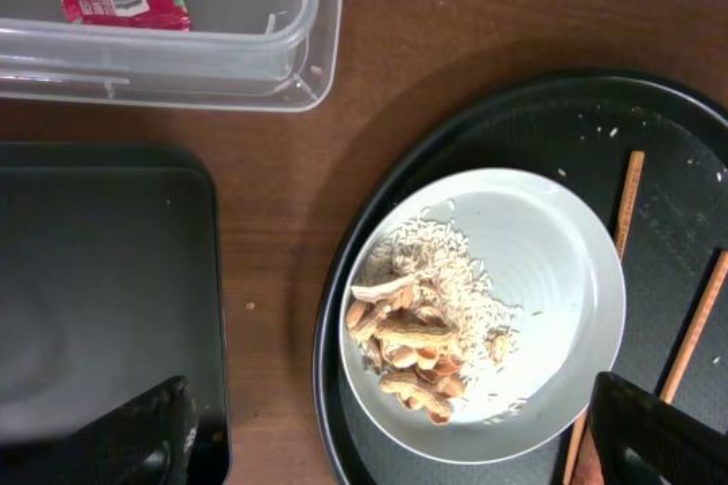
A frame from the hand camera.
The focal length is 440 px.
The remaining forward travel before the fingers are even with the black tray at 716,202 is 8.9 in.
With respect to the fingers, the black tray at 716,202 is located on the right.
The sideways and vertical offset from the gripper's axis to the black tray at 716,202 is 9.2 in right and 1.6 in down.
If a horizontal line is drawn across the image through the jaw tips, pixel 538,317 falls above it.
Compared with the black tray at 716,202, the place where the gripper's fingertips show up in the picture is lower.
